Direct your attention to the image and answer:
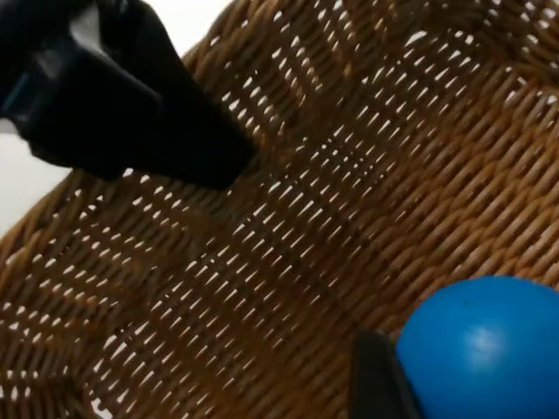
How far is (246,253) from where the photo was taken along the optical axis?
0.24 m

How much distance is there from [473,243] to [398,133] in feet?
0.20

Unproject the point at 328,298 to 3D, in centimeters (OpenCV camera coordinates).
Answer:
(2.2, 3.3, 23.2)

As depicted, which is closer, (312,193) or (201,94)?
(201,94)

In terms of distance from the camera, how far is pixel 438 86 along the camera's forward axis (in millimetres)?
245

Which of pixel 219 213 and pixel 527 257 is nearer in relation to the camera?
pixel 527 257

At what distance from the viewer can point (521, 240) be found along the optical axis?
0.721ft

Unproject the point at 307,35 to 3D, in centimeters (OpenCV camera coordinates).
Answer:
(1.1, -7.5, 21.1)

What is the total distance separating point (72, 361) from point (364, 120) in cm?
17.2

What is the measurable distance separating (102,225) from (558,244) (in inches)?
7.08

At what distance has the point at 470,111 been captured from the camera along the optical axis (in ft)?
0.79

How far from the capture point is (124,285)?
234 mm

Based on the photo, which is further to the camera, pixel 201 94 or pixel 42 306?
pixel 42 306

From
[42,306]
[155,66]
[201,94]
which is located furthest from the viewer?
[42,306]

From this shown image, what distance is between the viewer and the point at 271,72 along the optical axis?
0.692 feet

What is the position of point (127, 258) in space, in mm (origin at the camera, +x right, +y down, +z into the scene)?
(-64, 14, 226)

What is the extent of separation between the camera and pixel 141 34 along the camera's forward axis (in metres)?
0.15

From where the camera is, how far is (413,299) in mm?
226

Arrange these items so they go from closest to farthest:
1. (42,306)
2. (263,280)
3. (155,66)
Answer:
(155,66) < (42,306) < (263,280)

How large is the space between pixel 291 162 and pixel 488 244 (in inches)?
3.66

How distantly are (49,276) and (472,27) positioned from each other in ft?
0.69

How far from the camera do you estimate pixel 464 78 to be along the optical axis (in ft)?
0.80

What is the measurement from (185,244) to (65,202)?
60 mm
